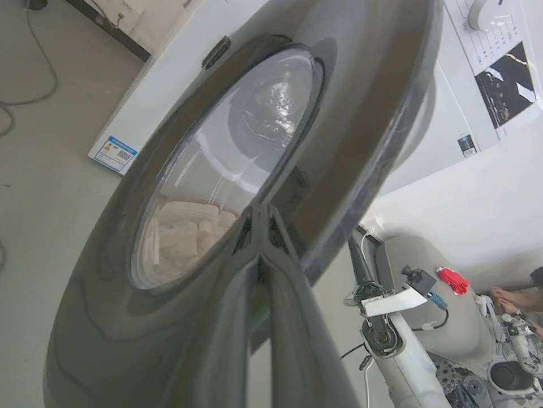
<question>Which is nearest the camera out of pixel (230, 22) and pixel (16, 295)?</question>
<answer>pixel (230, 22)</answer>
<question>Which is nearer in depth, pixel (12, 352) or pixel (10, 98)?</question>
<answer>pixel (12, 352)</answer>
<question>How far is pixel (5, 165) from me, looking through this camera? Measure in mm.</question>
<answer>535</answer>
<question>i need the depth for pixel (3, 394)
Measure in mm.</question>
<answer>422</answer>
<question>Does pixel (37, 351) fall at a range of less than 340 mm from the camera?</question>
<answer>no</answer>
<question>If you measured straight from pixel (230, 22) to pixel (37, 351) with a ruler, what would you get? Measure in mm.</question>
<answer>655</answer>
